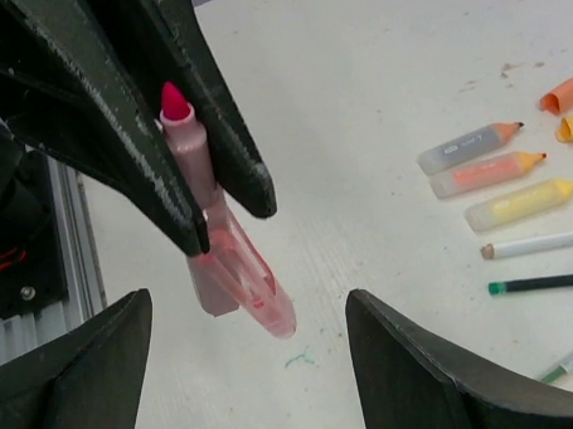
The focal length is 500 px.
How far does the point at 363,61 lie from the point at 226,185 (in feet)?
1.617

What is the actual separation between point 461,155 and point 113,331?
0.427 metres

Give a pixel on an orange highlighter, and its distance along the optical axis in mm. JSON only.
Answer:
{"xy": [487, 172], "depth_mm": 457}

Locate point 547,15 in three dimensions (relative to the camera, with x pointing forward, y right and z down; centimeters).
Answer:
(55.8, 28.4, -21.7)

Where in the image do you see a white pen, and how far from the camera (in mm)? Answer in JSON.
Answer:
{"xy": [544, 242], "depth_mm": 423}

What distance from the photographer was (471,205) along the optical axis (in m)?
0.456

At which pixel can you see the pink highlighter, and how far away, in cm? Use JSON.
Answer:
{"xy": [239, 266], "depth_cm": 13.0}

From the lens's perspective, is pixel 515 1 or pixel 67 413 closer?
pixel 67 413

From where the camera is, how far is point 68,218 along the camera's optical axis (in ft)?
1.660

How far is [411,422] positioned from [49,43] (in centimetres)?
9.6

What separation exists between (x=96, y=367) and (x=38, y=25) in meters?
0.066

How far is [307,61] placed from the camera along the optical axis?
57.8 centimetres

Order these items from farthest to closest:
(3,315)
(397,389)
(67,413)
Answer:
(3,315)
(397,389)
(67,413)

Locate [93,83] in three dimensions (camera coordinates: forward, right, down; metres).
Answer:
(0.093, -0.037, -0.025)

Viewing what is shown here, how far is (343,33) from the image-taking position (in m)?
0.592

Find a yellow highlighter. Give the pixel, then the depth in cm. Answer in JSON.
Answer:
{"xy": [525, 205], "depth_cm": 43.8}

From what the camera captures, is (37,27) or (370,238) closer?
(37,27)

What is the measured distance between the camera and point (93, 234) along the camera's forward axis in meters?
0.505

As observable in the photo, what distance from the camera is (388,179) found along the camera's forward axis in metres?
0.482

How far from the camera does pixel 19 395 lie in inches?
2.61

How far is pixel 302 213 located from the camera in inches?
18.74

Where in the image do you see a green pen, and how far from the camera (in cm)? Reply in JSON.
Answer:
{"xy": [563, 279], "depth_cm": 40.6}
